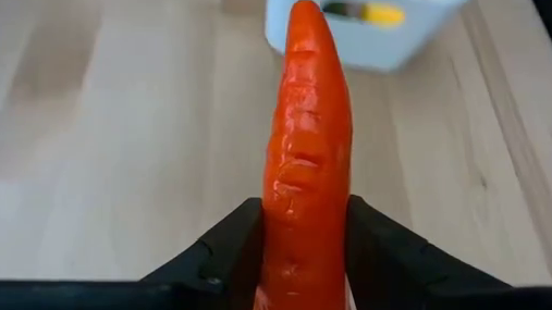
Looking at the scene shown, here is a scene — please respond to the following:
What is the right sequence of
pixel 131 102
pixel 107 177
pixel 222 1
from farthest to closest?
pixel 222 1 → pixel 131 102 → pixel 107 177

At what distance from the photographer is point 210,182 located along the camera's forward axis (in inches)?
9.27

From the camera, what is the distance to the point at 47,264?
0.654 ft

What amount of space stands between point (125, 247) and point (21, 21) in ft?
0.666

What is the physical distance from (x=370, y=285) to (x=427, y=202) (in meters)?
0.190

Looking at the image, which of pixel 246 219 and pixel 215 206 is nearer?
pixel 246 219

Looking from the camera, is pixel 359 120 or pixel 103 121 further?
pixel 359 120

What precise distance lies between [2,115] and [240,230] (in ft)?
0.783

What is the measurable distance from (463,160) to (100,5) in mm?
318

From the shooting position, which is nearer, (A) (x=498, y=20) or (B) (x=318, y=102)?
(B) (x=318, y=102)

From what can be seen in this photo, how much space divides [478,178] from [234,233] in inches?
9.81

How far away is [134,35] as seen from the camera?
0.914 feet

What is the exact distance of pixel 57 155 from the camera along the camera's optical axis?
228 millimetres

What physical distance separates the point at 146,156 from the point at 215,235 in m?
0.175

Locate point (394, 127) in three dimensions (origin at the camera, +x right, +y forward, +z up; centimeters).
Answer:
(9.3, 27.7, 2.1)

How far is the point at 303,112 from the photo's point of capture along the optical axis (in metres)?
0.099

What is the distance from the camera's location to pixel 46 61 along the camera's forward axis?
0.257 m

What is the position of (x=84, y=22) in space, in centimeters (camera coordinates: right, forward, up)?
(-15.4, 27.7, 10.7)

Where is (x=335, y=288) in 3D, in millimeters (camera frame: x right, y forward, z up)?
(16, 95, -36)

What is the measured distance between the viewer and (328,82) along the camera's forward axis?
0.330ft

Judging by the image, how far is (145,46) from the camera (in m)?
0.276

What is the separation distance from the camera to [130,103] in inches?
9.92

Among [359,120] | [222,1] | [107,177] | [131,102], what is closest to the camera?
[107,177]
